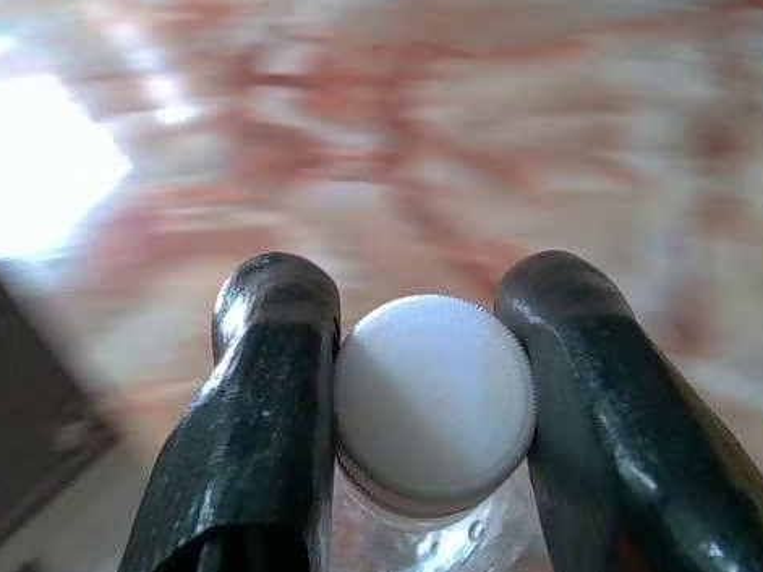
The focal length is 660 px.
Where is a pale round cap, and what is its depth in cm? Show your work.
Pixel: (434, 396)
Edges: (434, 295), (434, 514)
Apparent span = 514 - 295 = 219 px
Real span ≈ 2.8 cm
Distance = focal length * real span / apparent span = 660 * 2.8 / 219 = 8.4 cm
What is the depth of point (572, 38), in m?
0.324
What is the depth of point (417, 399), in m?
0.081
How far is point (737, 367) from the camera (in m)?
0.227
